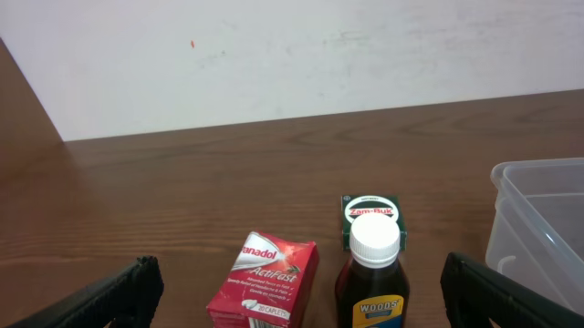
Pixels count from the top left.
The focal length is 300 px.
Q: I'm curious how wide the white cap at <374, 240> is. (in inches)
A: 1.1 inches.
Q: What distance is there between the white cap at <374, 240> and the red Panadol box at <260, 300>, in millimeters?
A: 114 millimeters.
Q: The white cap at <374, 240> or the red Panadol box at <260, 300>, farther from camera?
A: The red Panadol box.
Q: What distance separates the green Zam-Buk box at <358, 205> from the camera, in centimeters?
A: 32.8 centimeters.
